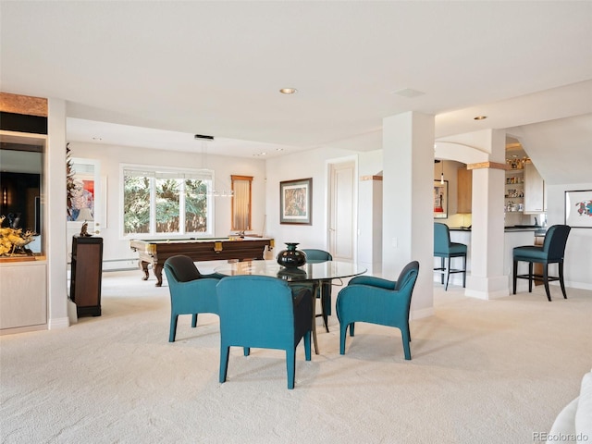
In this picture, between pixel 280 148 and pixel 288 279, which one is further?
pixel 280 148

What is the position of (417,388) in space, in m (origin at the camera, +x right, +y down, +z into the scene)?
(0.86, 1.17, 2.91)

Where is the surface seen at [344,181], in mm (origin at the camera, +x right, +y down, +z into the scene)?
(1023, -847, 8719)

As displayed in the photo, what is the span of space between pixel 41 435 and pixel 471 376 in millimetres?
2859

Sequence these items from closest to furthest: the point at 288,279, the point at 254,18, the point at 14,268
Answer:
the point at 254,18
the point at 288,279
the point at 14,268

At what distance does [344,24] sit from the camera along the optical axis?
262 centimetres

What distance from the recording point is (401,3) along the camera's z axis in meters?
2.35

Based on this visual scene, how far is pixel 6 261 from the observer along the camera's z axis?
4.21 m

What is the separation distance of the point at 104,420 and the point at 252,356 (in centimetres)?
136

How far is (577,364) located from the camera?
3404 millimetres

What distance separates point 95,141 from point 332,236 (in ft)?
17.2

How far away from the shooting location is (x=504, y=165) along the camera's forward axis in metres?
6.16

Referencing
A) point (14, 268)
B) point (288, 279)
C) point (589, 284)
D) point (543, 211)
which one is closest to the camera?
point (288, 279)

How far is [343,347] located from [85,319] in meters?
3.07

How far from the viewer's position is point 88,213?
18.8 feet

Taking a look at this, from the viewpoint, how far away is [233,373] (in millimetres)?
3199

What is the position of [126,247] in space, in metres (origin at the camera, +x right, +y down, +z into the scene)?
(-3.67, 0.55, 8.96)

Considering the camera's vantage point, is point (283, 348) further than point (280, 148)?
No

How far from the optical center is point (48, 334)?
419 centimetres

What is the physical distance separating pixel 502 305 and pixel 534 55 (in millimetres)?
3584

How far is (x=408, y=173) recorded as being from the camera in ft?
15.6

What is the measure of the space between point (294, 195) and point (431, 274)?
531 centimetres

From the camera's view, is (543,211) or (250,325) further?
(543,211)
